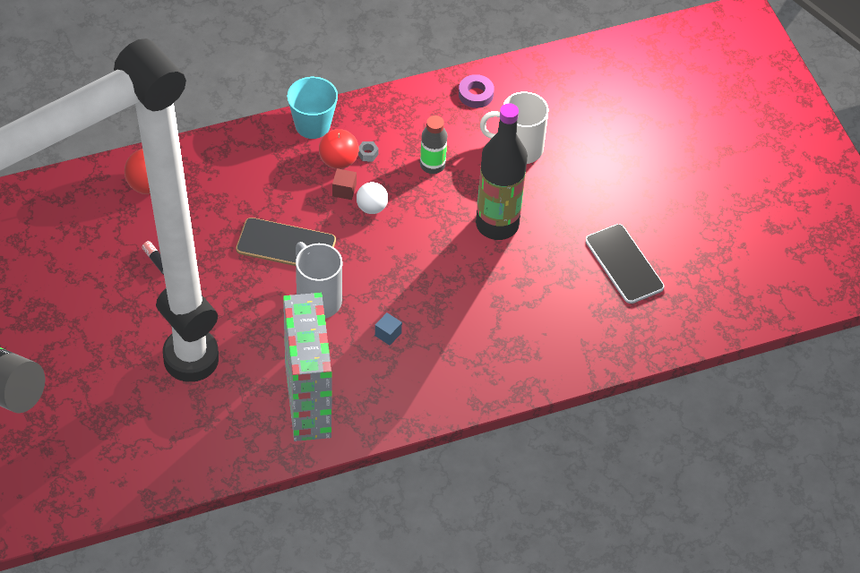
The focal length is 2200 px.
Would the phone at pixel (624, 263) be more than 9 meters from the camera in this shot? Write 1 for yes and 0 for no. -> 0
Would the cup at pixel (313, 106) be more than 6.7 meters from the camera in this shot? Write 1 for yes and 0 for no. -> 0
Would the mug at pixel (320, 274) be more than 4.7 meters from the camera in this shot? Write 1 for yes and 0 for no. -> 0
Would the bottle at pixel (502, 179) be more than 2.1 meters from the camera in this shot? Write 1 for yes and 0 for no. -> 1
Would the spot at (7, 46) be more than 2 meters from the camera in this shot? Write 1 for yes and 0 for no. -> 1
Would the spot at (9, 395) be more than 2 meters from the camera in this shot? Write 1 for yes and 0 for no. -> 1
